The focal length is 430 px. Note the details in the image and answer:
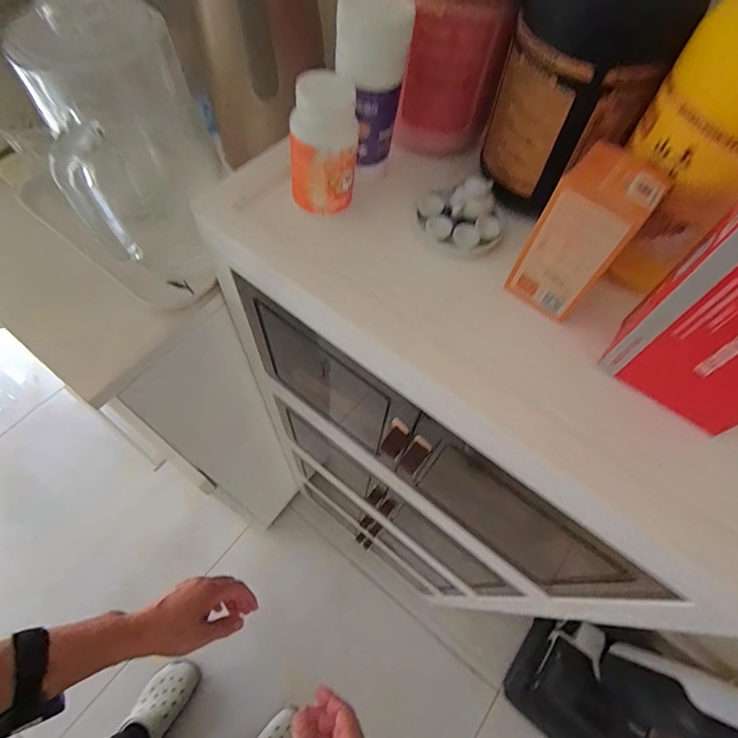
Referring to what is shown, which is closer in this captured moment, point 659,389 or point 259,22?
point 659,389

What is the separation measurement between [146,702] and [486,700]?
0.881 metres

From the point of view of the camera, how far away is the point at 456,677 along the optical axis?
3.907 ft

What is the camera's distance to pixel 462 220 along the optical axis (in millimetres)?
350

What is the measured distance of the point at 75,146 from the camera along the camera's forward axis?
285mm

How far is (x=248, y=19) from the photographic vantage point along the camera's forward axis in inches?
14.15

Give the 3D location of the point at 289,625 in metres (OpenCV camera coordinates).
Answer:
(-0.238, 0.768, 1.285)

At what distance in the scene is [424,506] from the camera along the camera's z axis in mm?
533

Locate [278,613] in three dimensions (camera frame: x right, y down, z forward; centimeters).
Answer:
(-27.2, 73.8, 129.4)

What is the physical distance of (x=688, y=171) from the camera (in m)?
0.258

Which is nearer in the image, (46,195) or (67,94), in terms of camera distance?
(67,94)

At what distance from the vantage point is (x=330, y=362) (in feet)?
1.617

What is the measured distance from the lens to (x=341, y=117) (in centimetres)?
29.3

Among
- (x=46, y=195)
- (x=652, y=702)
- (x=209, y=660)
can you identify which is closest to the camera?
(x=46, y=195)

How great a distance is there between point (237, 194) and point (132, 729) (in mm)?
1311

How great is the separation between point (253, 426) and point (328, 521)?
0.386 meters

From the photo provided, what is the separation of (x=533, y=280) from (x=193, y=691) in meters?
1.359

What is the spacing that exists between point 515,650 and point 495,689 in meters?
0.111

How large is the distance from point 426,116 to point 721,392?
298 mm

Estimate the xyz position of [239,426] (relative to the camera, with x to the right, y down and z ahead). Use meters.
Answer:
(-0.388, 0.173, 1.287)

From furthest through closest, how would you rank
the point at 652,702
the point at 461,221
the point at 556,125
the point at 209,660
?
the point at 209,660 > the point at 652,702 > the point at 461,221 > the point at 556,125

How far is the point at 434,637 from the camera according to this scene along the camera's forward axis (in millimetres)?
1232

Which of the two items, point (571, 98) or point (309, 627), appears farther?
point (309, 627)
